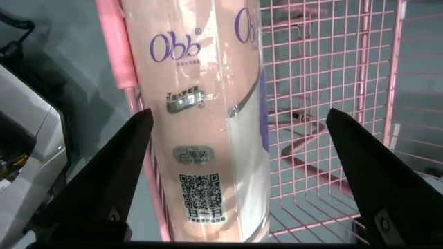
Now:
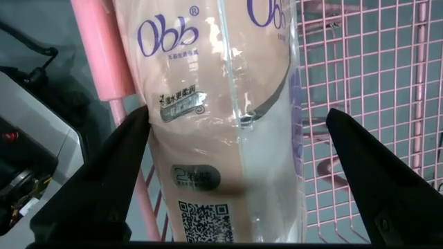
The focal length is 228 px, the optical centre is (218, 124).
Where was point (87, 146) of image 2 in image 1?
[68, 125]
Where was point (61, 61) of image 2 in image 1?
[35, 35]
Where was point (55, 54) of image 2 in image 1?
[32, 28]
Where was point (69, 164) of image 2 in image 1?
[49, 144]
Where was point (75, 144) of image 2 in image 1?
[57, 122]
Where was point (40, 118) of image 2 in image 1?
[17, 95]
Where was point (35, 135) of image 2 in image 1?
[11, 111]
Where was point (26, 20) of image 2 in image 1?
out of view
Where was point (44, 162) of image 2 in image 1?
[21, 139]
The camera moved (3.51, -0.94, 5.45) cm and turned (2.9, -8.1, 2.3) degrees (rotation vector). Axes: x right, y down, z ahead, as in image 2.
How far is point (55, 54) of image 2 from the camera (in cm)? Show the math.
In image 1: (32, 28)
Lens distortion: small
Corrected for the turn = (32, 28) rotated by (-2.9, 8.1, -2.3) degrees = (80, 56)
Disparity in x = 80 - 55 = 25 px
Pixels from centre = 80 - 218 = -138 px
Depth = (focal length * move right - pixels from centre * move ahead) / disparity = (228 * 3.51 - (-138) * 5.45) / 25 = (800.28 - (-752.1)) / 25 = 1552.38 / 25 = 62.1 cm
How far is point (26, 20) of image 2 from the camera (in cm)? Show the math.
In image 1: out of view, so can't triangulate
Depth: about 70.6 cm
